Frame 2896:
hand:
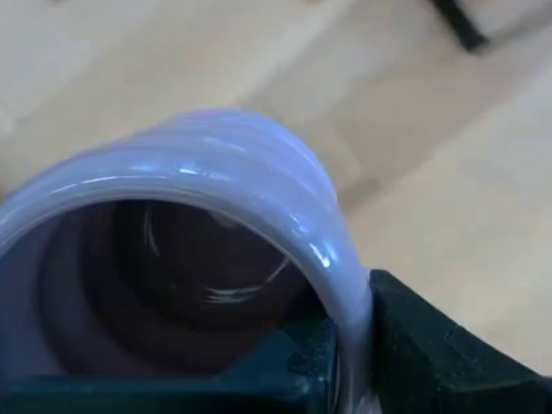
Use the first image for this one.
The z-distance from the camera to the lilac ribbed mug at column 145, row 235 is 14 centimetres.
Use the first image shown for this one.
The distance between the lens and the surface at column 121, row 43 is 22 centimetres.
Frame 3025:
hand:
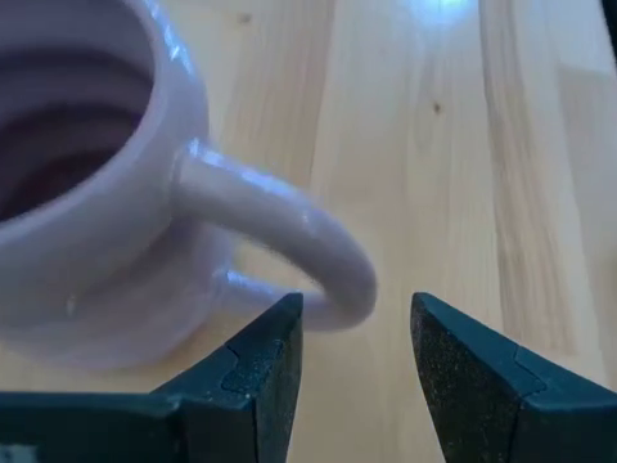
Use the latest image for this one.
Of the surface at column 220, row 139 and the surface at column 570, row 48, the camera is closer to the surface at column 220, row 139.
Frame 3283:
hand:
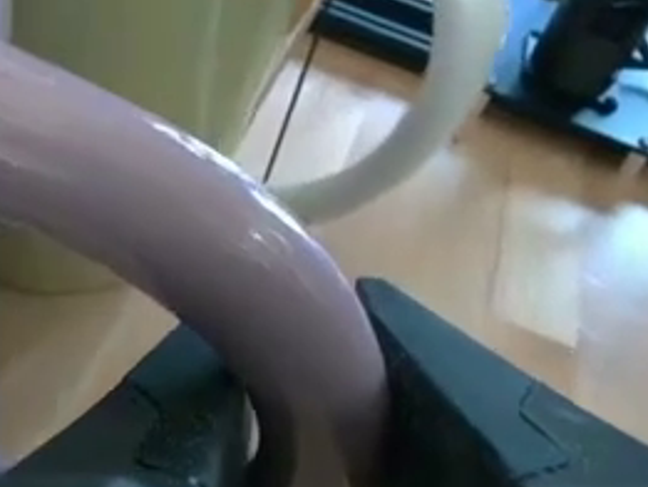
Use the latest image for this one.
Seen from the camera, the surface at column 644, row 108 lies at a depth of 57 centimetres.
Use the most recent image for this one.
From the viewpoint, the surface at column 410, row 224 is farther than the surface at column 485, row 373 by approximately 38 centimetres.
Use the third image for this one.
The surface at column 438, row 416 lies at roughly 8 centimetres from the camera.
